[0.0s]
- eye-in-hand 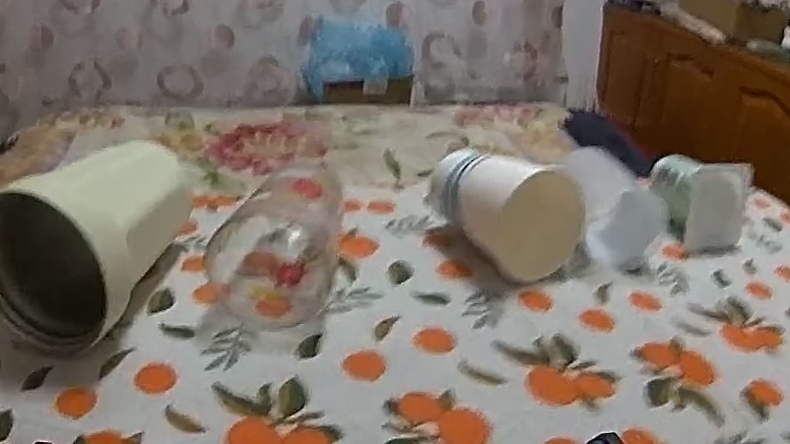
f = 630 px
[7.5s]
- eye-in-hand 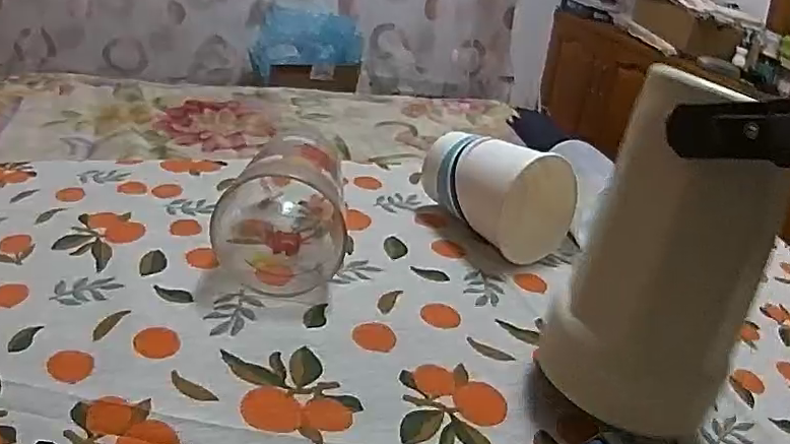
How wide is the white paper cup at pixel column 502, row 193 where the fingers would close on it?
60 mm

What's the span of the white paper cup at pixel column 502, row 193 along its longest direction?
102 mm

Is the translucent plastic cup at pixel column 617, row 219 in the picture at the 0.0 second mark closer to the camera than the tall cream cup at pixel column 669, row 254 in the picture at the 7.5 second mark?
No

